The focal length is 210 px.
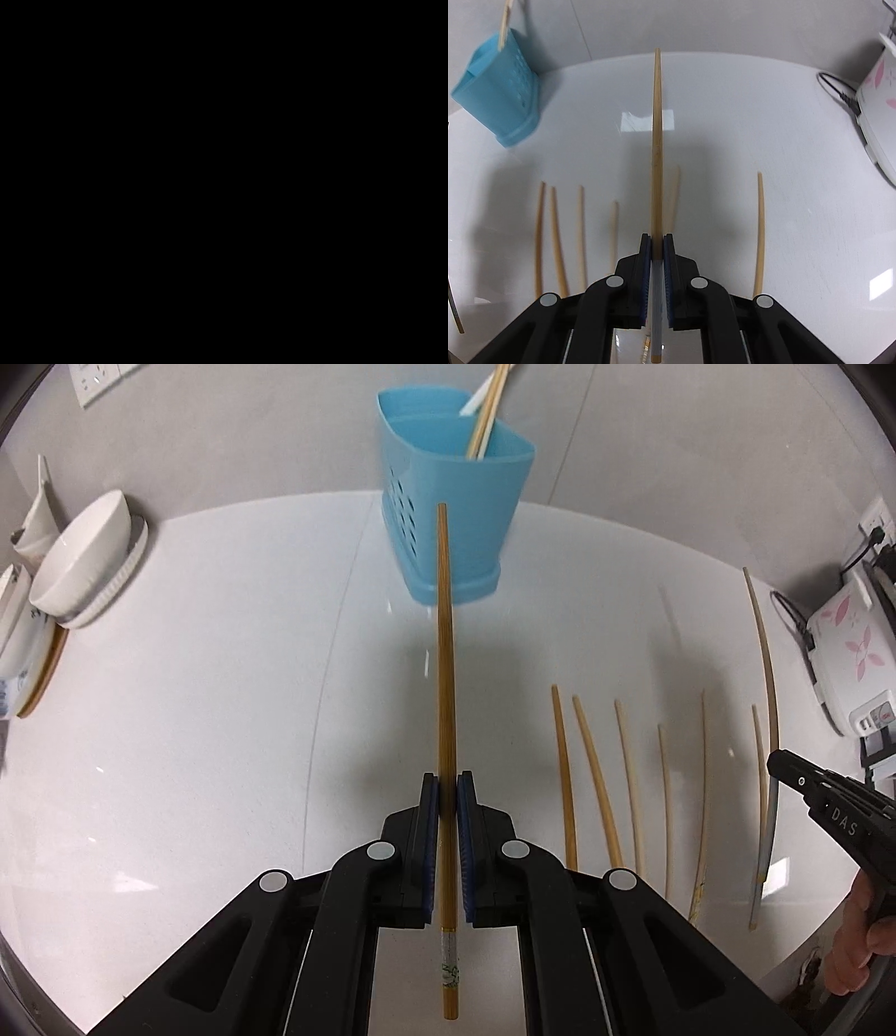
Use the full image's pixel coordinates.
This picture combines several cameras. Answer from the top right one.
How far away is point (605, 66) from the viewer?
1.009ft

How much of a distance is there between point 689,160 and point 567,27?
0.921 ft

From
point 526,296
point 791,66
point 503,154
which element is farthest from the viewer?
point 791,66

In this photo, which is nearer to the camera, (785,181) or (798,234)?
(798,234)

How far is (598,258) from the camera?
19.6 cm

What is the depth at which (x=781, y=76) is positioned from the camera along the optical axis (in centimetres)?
29.8

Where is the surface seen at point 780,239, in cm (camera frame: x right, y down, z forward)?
(11.8, 6.1, 20.2)

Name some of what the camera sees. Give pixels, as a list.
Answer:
- white cooker (891,116)

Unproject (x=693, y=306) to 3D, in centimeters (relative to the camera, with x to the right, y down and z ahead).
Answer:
(0.9, 4.7, 7.0)

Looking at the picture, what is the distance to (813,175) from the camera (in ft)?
0.757

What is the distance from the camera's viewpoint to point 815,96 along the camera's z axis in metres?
0.285

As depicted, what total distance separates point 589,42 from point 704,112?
0.220 meters

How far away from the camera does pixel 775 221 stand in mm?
210

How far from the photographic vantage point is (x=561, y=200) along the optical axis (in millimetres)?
220

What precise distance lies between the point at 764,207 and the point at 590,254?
194 mm

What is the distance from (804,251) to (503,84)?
0.408m

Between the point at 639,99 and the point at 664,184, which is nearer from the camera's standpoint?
the point at 664,184

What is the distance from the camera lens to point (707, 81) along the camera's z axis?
0.944ft
